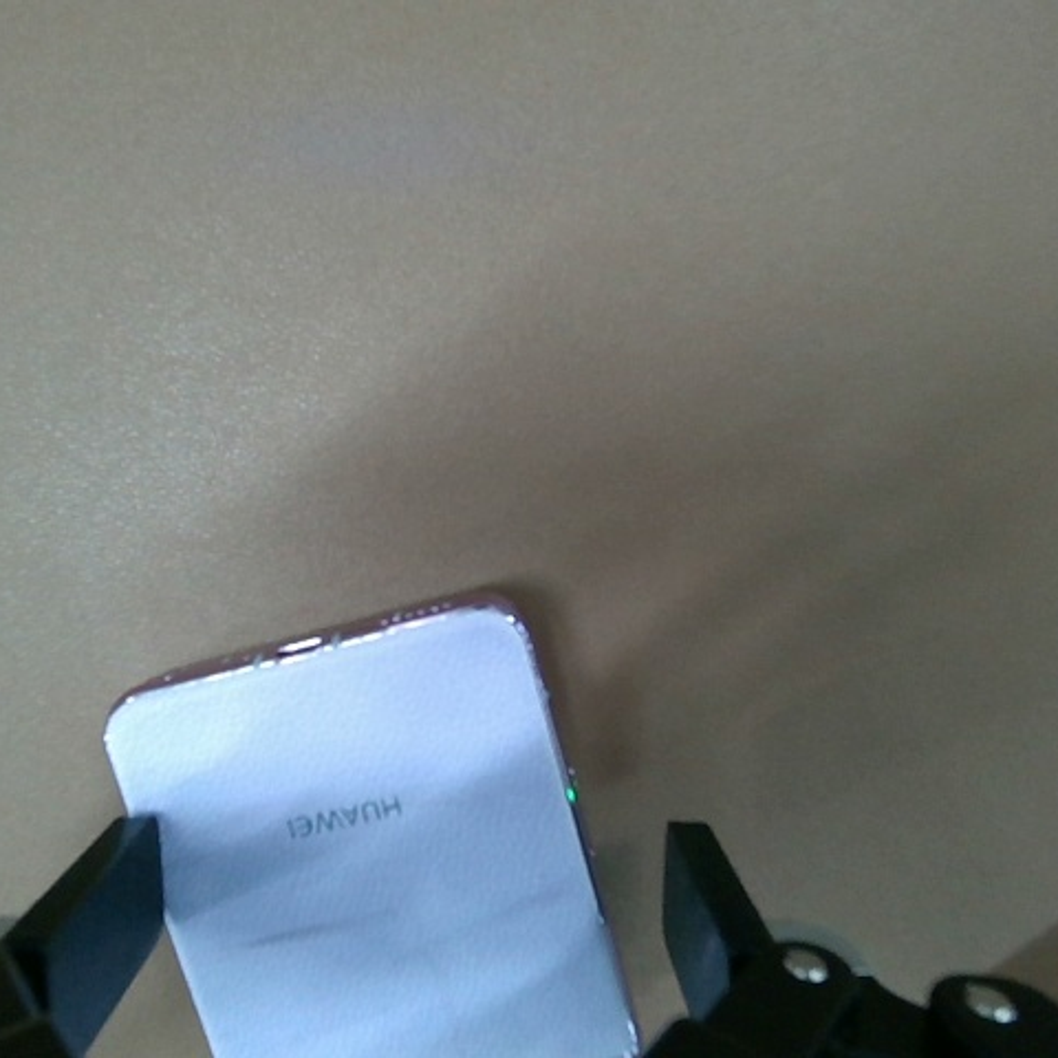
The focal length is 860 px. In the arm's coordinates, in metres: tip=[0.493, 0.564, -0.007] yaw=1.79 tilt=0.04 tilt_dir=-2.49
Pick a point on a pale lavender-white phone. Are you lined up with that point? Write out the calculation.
Pale lavender-white phone: at (358, 787)
Going straight down, the gripper lands at: (423, 842)
Gap right in the picture ≈ -0.009 m
Gap up in the picture ≈ 0.017 m
Picture right, in the arm's axes = (cos(yaw), sin(yaw)) = (cos(1.79), sin(1.79)) = (-0.217, 0.976)
Picture up, in the arm's axes = (-sin(yaw), cos(yaw)) = (-0.976, -0.217)
Move = gap right * picture right + gap up * picture up = -0.009 * (-0.217, 0.976) + 0.017 * (-0.976, -0.217) = (-0.015, -0.012) m
Target = tip + move = (0.493, 0.564) + (-0.015, -0.012) = (0.478, 0.552) m
Length of the move = sqrt((-0.015)^2 + (-0.012)^2) = 0.019 m
Lined up (within 0.02 m)? 0.019 < 0.02, so yes
